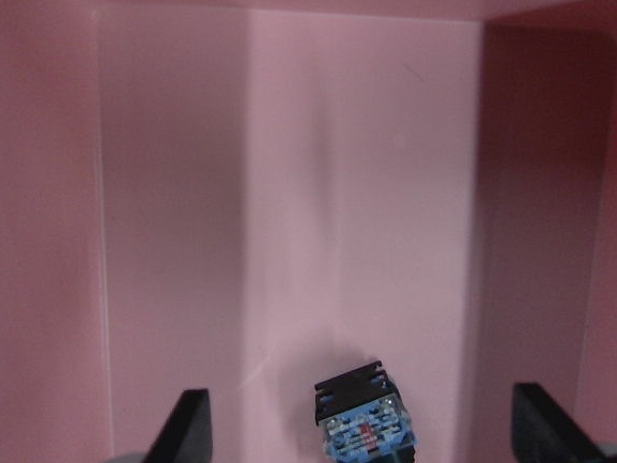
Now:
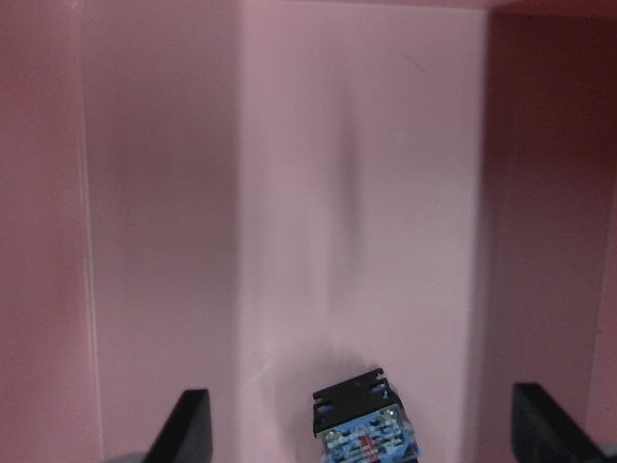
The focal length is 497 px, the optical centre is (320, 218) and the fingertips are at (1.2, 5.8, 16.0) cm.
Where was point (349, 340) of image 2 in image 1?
[350, 335]
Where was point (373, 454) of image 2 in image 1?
[372, 442]
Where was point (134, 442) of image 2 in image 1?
[138, 438]
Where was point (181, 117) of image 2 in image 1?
[191, 122]
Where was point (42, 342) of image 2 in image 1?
[60, 336]
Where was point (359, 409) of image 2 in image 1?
[359, 398]
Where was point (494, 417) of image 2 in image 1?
[487, 409]
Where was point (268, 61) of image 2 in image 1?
[276, 69]
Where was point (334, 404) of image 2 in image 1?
[334, 394]
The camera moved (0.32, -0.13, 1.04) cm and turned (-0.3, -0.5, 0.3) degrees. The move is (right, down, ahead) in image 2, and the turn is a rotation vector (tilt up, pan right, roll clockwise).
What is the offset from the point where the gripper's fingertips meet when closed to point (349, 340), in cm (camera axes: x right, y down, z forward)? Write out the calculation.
Match in image 1: (350, 335)
Lens distortion: small
With the camera's turn undone = (350, 335) rotated by (0.3, 0.5, -0.3) degrees = (355, 332)
Parallax in y = 332 - 340 = -8 px, too small to triangulate
Depth by eye ≈ 21.0 cm
Right of the camera = (x - centre x) × depth / focal length = (349 - 320) × 21.0 / 497 = 1.2 cm
Down from the camera = (y - centre y) × depth / focal length = (340 - 218) × 21.0 / 497 = 5.2 cm
Offset = (right, down, depth) - fingertips = (1.2, 5.2, 21.0) - (1.2, 5.8, 16.0) = (0.0, -0.6, 5.0) cm
Between the fingers? no
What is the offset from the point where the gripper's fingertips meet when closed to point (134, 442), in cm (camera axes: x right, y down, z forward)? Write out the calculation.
Match in image 1: (138, 438)
Lens distortion: small, but the shift is too small to rely on once the turn is undone
Depth by eye ≈ 20.8 cm
Right of the camera = (x - centre x) × depth / focal length = (134 - 320) × 20.8 / 497 = -7.8 cm
Down from the camera = (y - centre y) × depth / focal length = (442 - 218) × 20.8 / 497 = 9.4 cm
Offset = (right, down, depth) - fingertips = (-7.8, 9.4, 20.8) - (1.2, 5.8, 16.0) = (-9.0, 3.6, 4.8) cm
Between the fingers? no
